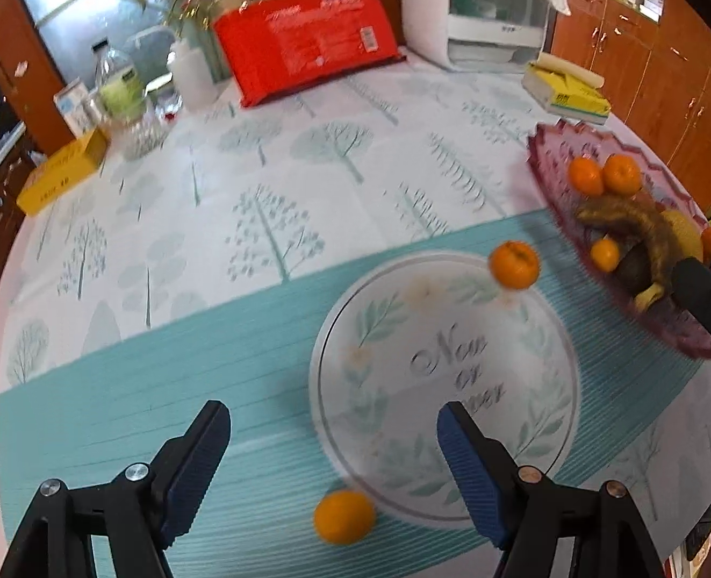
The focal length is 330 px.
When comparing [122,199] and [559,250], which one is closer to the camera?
[559,250]

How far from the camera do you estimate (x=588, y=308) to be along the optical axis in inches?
9.32

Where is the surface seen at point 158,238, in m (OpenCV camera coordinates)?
(-0.202, -0.057, 0.297)

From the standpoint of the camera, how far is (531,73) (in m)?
0.416

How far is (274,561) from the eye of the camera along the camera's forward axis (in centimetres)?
15.2

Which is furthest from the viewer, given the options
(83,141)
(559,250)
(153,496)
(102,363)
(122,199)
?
(83,141)

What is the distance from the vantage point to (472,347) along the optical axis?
22.5 centimetres

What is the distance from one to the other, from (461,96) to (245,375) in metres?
0.475

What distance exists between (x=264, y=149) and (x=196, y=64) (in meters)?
0.244

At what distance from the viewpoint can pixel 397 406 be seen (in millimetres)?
206

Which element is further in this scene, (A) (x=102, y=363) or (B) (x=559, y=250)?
(B) (x=559, y=250)

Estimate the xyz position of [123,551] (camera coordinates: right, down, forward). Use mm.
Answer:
(-45, 51, 37)

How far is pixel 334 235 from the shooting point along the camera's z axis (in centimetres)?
28.3

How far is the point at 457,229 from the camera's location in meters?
0.282

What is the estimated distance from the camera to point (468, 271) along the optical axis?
258mm

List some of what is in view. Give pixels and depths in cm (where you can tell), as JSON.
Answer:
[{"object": "red pack", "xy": [305, 35]}, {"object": "loose mandarin", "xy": [513, 264], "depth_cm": 22.5}, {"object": "table", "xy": [171, 256], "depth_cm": 28.2}, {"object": "plate", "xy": [553, 144], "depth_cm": 26.9}]

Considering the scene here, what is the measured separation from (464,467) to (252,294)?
0.211 metres

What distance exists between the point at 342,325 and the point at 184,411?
134 millimetres
